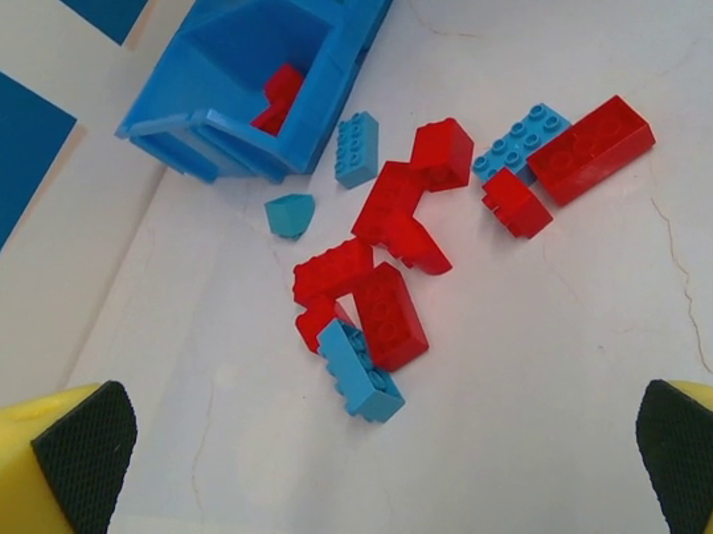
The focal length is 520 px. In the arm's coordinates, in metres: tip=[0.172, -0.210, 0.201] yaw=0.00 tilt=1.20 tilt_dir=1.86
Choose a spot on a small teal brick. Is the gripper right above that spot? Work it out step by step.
Small teal brick: pixel (357, 131)
Where the gripper would land: (657, 520)
Error right in the picture ~ -0.143 m
Error up in the picture ~ 0.298 m
Picture right, in the arm's axes = (cos(yaw), sin(yaw)) = (cos(0.00), sin(0.00)) = (1.000, 0.000)
Picture up, in the arm's axes = (-sin(yaw), cos(yaw)) = (0.000, 1.000)
Move = error right * picture right + error up * picture up = -0.143 * (1.000, 0.000) + 0.298 * (0.000, 1.000) = (-0.143, 0.298) m
Target = tip + move = (0.172, -0.210) + (-0.143, 0.298) = (0.029, 0.088) m
Length of the move = sqrt((-0.143)**2 + 0.298**2) = 0.331 m
Lined up (within 0.02 m)? 0.331 >= 0.02, so no
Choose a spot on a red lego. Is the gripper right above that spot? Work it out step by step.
Red lego: pixel (614, 134)
Where the gripper would land: (657, 520)
Error right in the picture ~ 0.041 m (measured parallel to the ground, though from here the point appears left of the landing spot)
Error up in the picture ~ 0.183 m
Picture right, in the arm's axes = (cos(yaw), sin(yaw)) = (cos(0.00), sin(0.00)) = (1.000, 0.000)
Picture up, in the arm's axes = (-sin(yaw), cos(yaw)) = (0.000, 1.000)
Move = error right * picture right + error up * picture up = 0.041 * (1.000, 0.000) + 0.183 * (0.000, 1.000) = (0.041, 0.183) m
Target = tip + move = (0.172, -0.210) + (0.041, 0.183) = (0.213, -0.027) m
Length of the move = sqrt(0.041**2 + 0.183**2) = 0.188 m
Lined up (within 0.02 m)? 0.188 >= 0.02, so no
